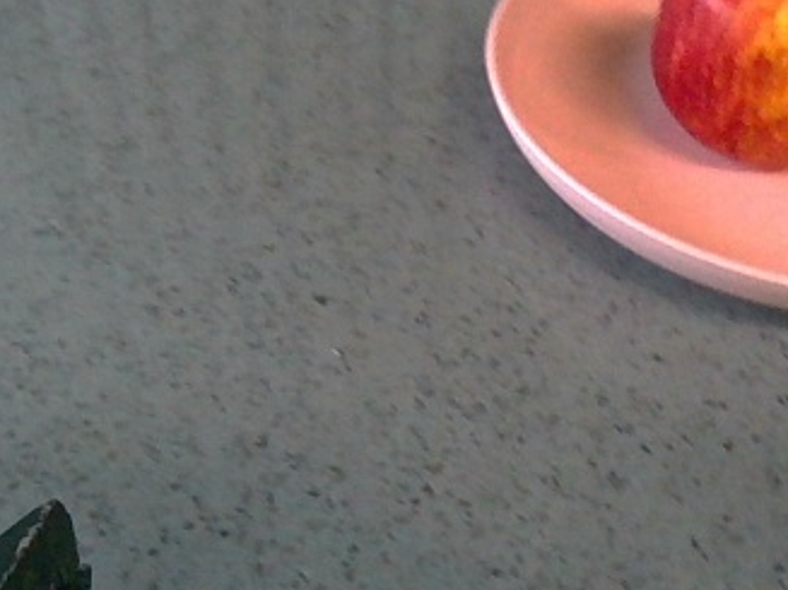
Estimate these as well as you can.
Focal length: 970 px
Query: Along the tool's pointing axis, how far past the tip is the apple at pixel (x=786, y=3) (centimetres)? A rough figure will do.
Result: 18 cm
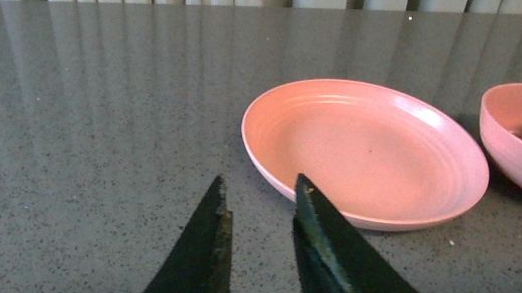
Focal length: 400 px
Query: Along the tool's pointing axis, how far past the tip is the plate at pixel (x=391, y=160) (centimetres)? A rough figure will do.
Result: 19 cm
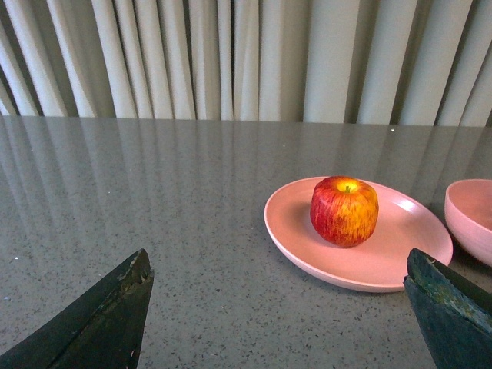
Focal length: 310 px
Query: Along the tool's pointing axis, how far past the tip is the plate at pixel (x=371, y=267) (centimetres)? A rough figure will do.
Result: 15 cm
